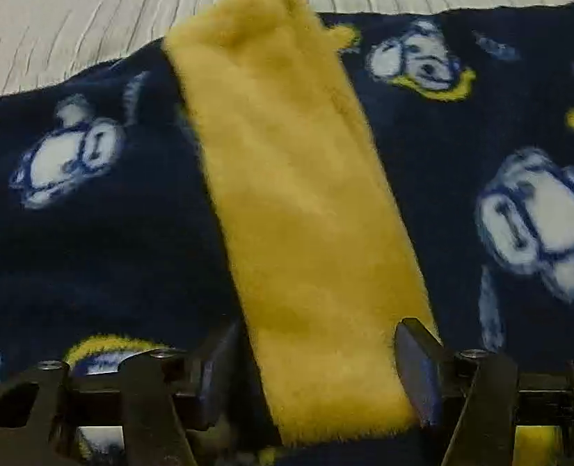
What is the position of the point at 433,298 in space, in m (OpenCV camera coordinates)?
(0.046, 0.021, 0.159)

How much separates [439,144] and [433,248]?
0.170 feet

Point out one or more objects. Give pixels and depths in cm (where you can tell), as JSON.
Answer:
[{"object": "yellow band", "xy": [312, 199]}, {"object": "garment", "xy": [563, 158], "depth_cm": 18.1}]

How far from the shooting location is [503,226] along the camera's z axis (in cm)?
16.9

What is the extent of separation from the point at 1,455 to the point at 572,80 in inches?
10.00

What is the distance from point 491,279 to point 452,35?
0.497 ft

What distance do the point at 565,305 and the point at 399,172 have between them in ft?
0.263

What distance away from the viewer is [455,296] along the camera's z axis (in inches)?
6.22

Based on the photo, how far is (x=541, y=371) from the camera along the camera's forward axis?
13.8 centimetres

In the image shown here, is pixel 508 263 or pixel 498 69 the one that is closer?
pixel 508 263

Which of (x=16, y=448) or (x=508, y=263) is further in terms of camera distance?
(x=508, y=263)

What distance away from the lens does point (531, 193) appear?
0.173 m

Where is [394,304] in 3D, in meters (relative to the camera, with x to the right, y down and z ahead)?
(0.033, 0.022, 0.156)

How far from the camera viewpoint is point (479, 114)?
20.8 cm

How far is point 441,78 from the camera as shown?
0.227m

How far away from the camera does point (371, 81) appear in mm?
228

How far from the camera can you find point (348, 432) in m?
0.140
